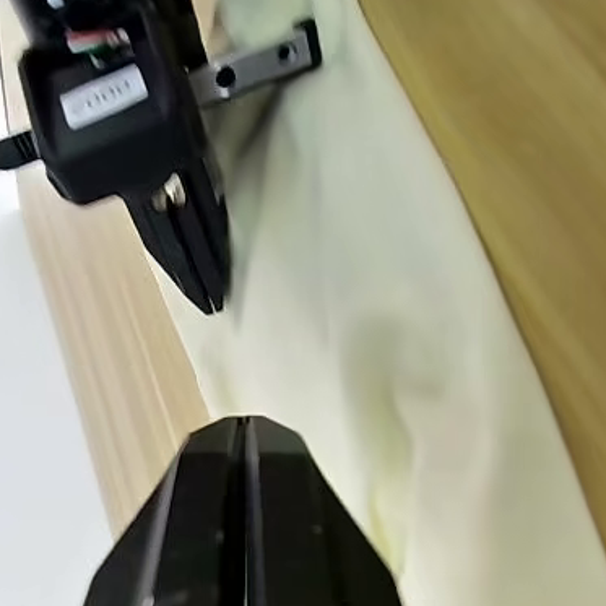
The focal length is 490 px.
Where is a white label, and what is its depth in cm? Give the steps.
Location: (103, 96)
Edge pixels: (65, 113), (141, 81)
Size in pixels = √((141 − 65)² + (113 − 81)²) = 82 px
True size ≈ 2.7 cm
Distance from the camera = focal length × true size ÷ size in pixels = 490 × 2.7 ÷ 82 = 16.1 cm
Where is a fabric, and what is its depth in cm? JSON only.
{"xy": [366, 332], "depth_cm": 16.6}
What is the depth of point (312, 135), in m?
0.173
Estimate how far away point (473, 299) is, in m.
0.134
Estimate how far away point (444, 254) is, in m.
0.140
